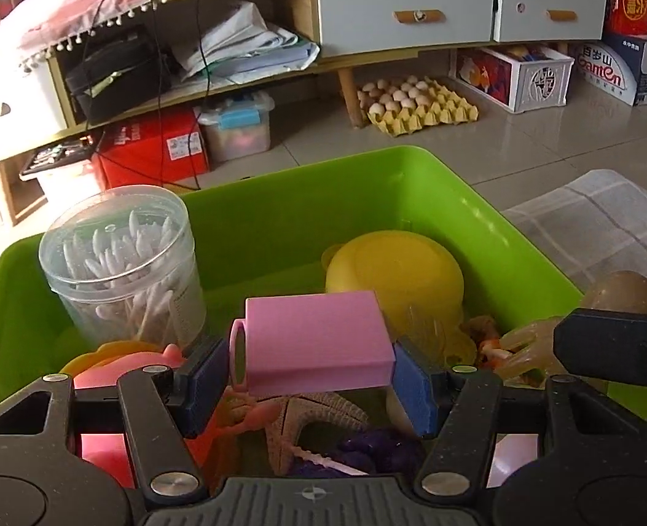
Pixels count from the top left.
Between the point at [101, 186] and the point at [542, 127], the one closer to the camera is the point at [101, 186].
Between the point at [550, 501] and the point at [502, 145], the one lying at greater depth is the point at [502, 145].
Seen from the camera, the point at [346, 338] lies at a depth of 15.1cm.
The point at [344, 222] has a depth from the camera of 26.8cm.
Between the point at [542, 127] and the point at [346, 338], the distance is 118.9cm.
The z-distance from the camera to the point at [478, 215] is 22.0cm.
